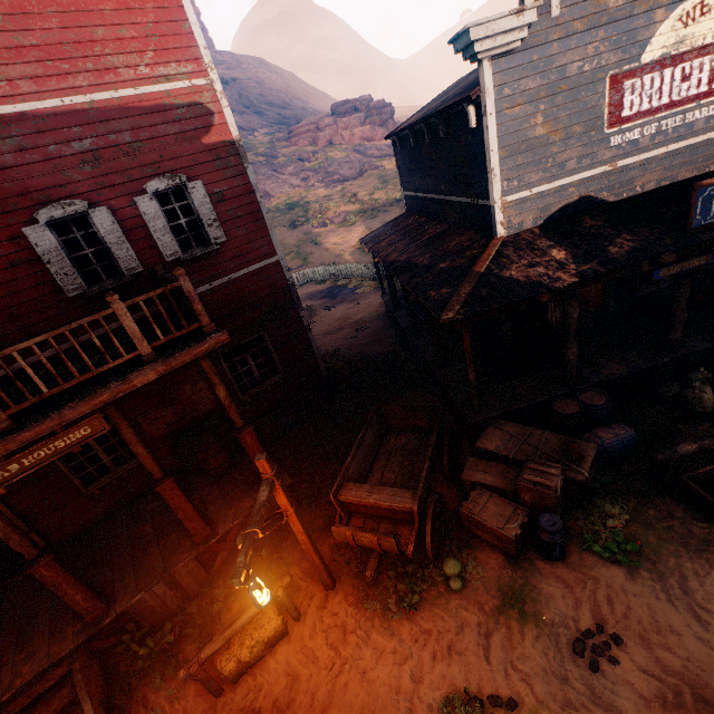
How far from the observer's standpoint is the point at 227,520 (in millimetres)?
7508

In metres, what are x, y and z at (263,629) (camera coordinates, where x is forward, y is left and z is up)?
(5.93, 1.55, -4.53)

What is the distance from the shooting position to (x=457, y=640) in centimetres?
549

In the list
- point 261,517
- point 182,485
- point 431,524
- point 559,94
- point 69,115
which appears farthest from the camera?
point 182,485

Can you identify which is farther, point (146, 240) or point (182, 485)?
point (182, 485)

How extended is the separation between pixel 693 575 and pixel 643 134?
8.52 metres

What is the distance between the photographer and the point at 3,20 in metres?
5.95

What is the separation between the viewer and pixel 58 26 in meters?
6.33

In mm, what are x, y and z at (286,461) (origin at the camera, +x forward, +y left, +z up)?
(9664, 1918, -2824)

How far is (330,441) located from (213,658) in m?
5.39

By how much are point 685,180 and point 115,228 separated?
1271cm

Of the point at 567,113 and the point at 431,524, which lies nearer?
the point at 431,524

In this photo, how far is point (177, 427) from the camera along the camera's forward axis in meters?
9.15

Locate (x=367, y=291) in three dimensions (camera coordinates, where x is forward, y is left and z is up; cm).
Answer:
(2108, -63, 385)

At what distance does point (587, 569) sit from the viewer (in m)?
5.83

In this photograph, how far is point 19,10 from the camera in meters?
6.02

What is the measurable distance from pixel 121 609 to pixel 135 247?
706 cm

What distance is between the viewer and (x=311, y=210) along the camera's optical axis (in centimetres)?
3762

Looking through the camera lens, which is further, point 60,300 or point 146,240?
point 146,240

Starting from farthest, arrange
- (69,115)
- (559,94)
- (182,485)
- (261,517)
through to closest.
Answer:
(182,485) → (559,94) → (69,115) → (261,517)

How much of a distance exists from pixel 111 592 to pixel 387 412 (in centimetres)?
647

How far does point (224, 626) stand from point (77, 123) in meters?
9.84

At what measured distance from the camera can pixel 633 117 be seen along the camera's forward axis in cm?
756
